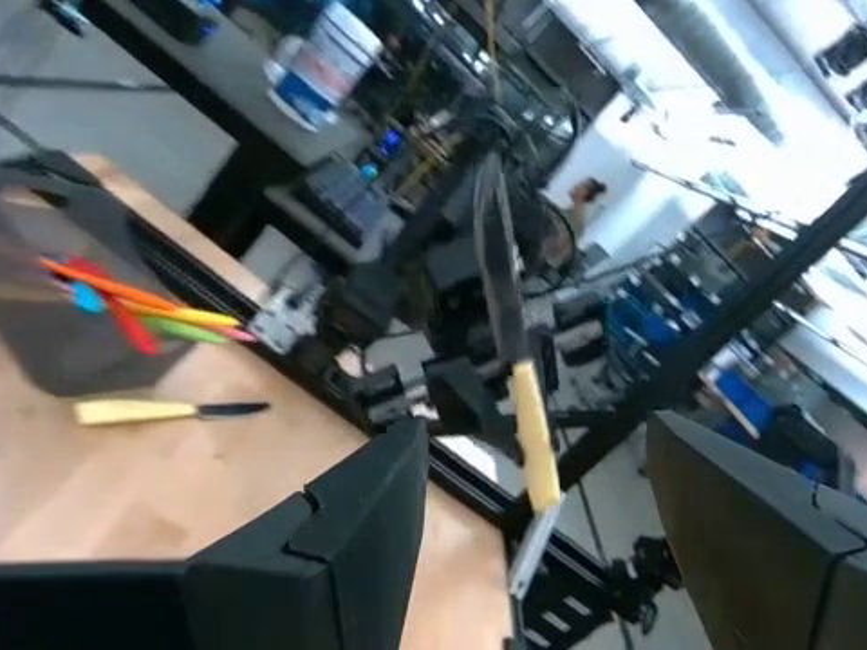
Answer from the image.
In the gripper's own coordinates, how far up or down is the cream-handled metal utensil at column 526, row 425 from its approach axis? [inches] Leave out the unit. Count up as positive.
-4.3

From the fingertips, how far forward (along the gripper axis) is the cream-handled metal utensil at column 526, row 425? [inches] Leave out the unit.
7.8

